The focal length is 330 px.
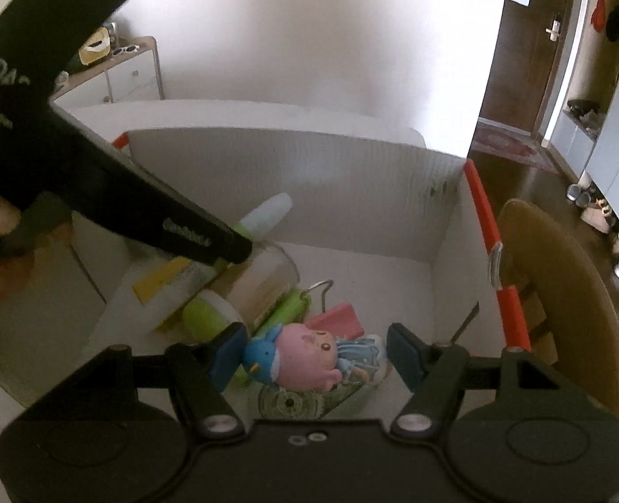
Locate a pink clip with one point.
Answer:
[341,320]

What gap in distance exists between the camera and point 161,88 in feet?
3.773

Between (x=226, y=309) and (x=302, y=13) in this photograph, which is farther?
(x=302, y=13)

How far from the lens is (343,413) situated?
179 millimetres

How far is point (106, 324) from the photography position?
0.726 feet

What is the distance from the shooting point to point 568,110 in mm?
1805

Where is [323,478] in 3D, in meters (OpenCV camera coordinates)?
(0.002, 0.036, 0.043)

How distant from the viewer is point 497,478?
0.036 metres

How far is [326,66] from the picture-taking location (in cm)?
101.3

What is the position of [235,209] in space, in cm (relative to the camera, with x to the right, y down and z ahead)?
(-6.2, -3.5, 27.1)

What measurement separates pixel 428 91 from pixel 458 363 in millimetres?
1150

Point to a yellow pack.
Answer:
[162, 280]

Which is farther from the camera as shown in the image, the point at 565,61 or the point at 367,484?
the point at 565,61

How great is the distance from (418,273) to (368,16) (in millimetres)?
982

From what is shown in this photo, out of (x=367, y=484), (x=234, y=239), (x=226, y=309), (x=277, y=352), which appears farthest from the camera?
(x=226, y=309)

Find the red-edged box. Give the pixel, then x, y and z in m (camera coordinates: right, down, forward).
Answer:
[303,181], at (-0.004, -0.053, 0.242)

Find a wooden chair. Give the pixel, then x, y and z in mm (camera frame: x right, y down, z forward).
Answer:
[560,287], at (253, 36, 261)

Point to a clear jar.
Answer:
(264, 278)

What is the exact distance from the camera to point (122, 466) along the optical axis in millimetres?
40

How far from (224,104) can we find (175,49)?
2.676 ft

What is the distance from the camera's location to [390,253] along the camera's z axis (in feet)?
0.903

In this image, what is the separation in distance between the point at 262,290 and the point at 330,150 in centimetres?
10.6
